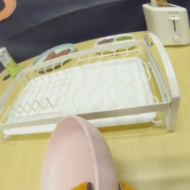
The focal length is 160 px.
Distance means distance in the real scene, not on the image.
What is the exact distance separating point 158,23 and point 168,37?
0.064m

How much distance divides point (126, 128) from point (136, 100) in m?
0.074

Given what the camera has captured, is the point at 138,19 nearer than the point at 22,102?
No

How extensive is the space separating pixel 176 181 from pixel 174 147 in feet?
0.217

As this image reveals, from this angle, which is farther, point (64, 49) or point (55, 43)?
point (55, 43)

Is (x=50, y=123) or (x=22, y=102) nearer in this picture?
(x=50, y=123)

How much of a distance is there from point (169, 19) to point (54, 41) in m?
0.599

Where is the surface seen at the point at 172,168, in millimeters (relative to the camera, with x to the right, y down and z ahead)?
(117, 122, 188)

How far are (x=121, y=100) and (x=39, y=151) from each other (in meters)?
0.216

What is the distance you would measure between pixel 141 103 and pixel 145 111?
9.5 centimetres

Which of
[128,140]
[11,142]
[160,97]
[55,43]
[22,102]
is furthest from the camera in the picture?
[55,43]

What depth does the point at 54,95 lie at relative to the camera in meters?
0.409

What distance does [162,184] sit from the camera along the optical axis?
0.171 meters

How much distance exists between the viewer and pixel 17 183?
24.7cm

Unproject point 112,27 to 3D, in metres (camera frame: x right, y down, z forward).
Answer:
(0.083, -0.401, 0.724)

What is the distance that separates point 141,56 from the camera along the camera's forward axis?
482 millimetres

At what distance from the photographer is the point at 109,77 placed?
1.341ft

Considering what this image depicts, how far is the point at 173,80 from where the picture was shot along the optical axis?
0.664ft

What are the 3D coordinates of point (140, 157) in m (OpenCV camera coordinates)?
(0.072, 0.112, 0.220)

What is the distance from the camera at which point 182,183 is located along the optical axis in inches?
6.39

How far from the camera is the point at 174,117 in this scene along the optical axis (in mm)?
219

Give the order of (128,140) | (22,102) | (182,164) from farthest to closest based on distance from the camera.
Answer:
(22,102), (128,140), (182,164)

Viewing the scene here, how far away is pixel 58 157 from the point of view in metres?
0.220
